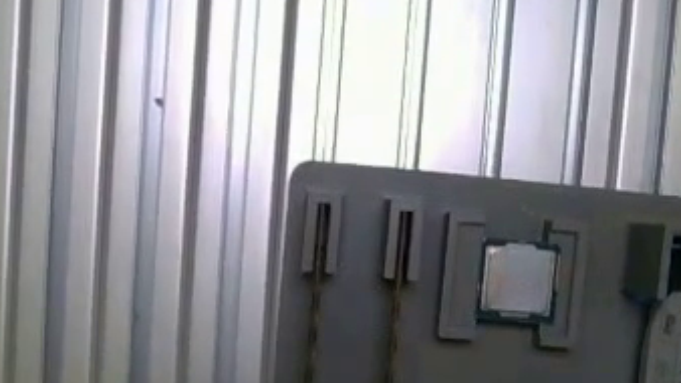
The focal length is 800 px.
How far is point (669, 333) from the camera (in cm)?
34.6
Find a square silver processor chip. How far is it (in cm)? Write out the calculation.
Location: (520, 271)
Edges: (514, 320), (522, 242)
Apparent size = sqrt((522 - 514)^2 + (320 - 242)^2) = 78 px
Physical size: about 3.6 cm
Distance = focal length * physical size / apparent size = 800 * 3.6 / 78 = 36.9 cm
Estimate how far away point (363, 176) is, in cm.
36.3
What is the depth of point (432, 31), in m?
0.368
